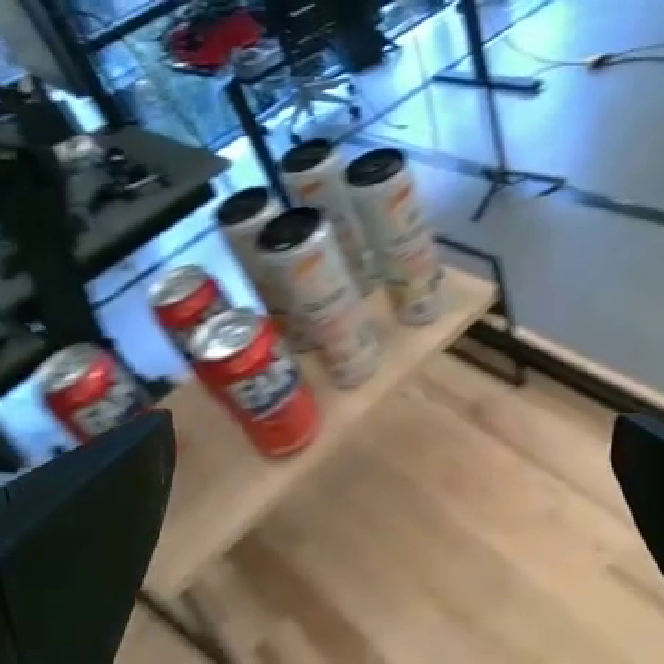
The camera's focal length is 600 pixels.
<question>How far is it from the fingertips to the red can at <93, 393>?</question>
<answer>42.3 cm in a straight line.</answer>
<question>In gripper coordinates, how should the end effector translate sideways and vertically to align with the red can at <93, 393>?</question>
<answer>Move 21.7 cm to the left and 15.6 cm down.</answer>
